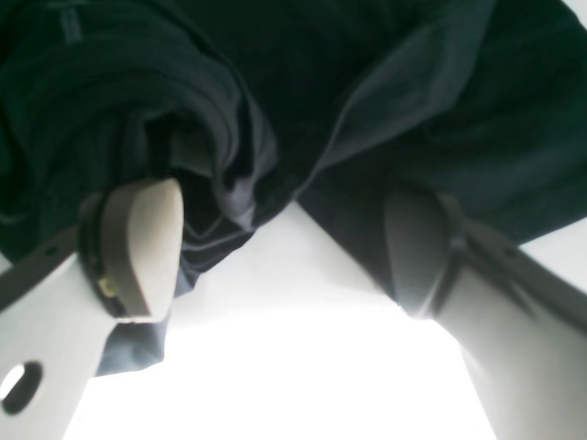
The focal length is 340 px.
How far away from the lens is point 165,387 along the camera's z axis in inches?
8.57

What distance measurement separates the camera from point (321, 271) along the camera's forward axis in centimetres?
21.7

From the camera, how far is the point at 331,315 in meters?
0.216

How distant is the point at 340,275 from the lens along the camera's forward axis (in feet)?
0.711

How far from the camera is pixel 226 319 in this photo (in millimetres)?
218

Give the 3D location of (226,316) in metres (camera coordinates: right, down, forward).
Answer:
(-0.044, 0.063, 0.218)

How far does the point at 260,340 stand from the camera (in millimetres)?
217

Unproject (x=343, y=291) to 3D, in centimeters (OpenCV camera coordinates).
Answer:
(3.2, 4.6, 21.6)

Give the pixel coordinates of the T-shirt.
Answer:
(316, 73)

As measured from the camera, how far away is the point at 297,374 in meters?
0.214

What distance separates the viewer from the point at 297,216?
0.218 m
